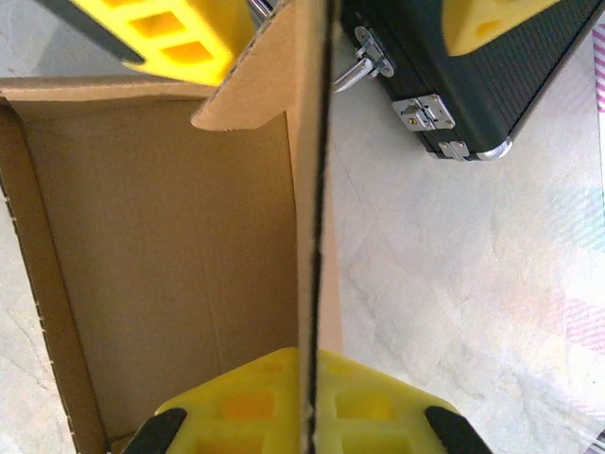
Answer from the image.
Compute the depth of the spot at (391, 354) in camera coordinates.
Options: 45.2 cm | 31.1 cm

31.1 cm

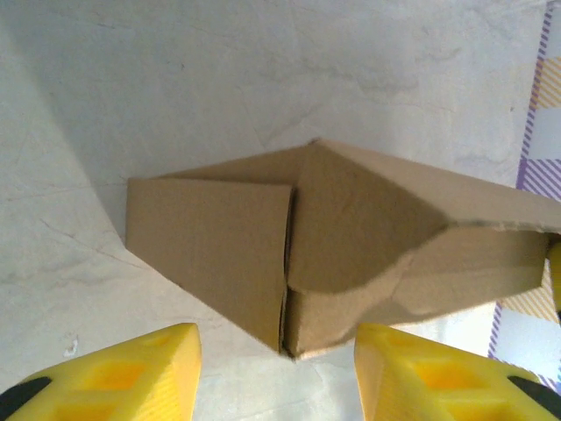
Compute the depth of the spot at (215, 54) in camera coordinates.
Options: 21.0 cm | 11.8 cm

21.0 cm

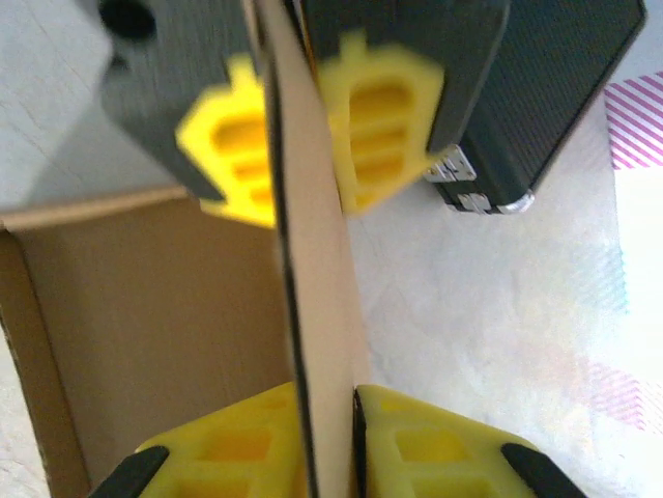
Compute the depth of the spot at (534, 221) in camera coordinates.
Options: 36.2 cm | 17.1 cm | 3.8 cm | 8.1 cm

36.2 cm

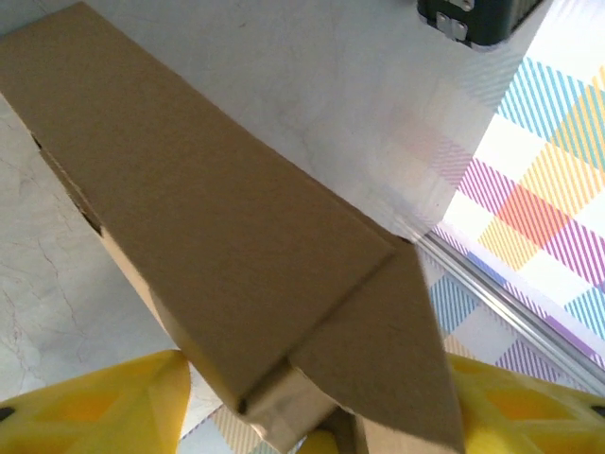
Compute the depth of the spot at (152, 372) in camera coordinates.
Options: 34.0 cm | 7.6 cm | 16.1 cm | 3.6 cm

7.6 cm

